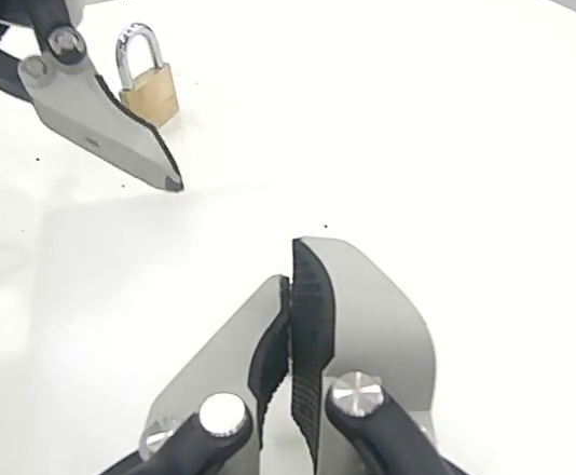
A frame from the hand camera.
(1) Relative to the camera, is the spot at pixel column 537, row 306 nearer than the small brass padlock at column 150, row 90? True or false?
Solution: True
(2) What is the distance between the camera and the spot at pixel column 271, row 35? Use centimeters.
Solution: 44.6 cm
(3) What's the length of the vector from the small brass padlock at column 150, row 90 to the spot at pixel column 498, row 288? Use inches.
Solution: 9.2 in
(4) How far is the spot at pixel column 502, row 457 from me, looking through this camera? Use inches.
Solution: 6.4 in
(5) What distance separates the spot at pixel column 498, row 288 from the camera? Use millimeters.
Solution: 220 mm
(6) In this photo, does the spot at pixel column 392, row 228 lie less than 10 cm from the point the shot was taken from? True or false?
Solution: False
